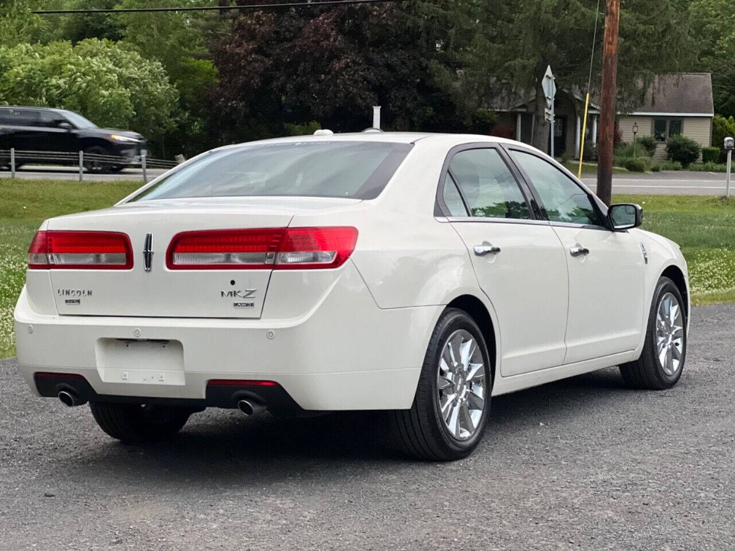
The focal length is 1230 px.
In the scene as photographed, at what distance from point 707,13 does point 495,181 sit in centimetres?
7480

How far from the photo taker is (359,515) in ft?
15.7

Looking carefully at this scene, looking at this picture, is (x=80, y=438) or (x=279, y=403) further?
(x=80, y=438)

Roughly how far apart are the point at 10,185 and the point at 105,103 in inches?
667

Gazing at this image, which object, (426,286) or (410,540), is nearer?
(410,540)

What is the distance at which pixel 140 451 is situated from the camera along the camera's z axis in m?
6.14

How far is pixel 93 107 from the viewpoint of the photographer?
46312 millimetres

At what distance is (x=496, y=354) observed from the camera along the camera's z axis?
6.05m

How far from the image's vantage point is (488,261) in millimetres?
5969

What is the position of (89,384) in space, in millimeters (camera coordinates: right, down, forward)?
(-1213, 477, 5352)

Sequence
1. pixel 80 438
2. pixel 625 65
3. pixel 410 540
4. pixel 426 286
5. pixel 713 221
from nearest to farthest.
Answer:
pixel 410 540 < pixel 426 286 < pixel 80 438 < pixel 713 221 < pixel 625 65

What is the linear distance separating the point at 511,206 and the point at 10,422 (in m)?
3.01

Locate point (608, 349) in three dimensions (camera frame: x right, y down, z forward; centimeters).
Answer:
(141, 44, 719)

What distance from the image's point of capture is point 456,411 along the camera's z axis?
5738 millimetres

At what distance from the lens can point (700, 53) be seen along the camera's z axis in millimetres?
75750

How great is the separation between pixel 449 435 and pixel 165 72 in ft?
176

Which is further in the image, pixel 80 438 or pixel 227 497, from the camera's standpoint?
pixel 80 438

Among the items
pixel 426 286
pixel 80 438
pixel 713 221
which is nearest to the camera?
pixel 426 286

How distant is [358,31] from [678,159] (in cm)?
1866

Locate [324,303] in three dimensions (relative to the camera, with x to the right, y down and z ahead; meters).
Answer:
(-0.18, 0.12, 5.03)

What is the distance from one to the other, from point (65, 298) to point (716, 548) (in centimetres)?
292

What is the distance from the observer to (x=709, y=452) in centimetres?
588

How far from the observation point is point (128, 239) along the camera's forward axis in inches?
208
